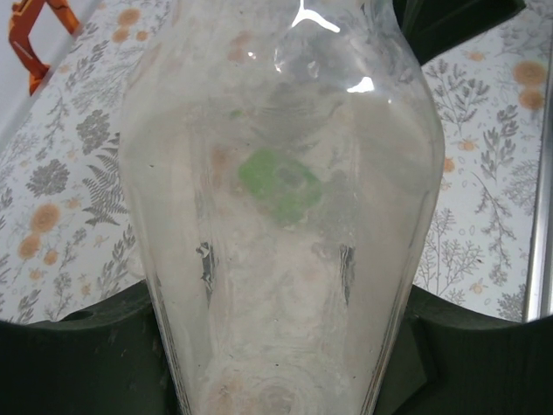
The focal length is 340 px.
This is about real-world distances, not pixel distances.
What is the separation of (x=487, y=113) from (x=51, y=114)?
0.614 m

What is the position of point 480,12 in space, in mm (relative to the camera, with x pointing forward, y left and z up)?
(203, -121, 116)

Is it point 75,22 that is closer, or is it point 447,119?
point 447,119

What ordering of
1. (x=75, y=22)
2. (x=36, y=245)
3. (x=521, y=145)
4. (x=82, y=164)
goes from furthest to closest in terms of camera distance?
1. (x=75, y=22)
2. (x=82, y=164)
3. (x=36, y=245)
4. (x=521, y=145)

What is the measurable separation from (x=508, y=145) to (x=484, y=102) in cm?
6.5

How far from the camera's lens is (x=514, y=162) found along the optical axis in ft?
1.309

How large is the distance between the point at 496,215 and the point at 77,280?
1.633ft

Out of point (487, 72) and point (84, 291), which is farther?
point (487, 72)

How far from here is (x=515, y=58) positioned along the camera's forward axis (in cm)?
44.8

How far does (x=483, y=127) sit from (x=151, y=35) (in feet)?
1.665

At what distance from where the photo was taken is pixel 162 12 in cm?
56.4

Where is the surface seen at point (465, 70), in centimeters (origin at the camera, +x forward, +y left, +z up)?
(45.1, -25.0, 18.2)

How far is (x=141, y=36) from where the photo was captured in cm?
55.0

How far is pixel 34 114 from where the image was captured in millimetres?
519

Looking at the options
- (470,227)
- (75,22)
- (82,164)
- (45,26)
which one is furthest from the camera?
(75,22)

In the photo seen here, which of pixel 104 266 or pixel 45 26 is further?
pixel 45 26

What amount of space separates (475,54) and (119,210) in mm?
517

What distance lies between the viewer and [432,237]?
0.379 meters

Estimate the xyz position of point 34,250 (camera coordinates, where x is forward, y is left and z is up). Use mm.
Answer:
(436, 314, -56)

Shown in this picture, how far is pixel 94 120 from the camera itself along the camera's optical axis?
0.501m

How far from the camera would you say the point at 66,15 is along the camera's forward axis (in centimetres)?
58.9

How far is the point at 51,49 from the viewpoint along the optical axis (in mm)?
577

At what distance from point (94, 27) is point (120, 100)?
7.00 inches
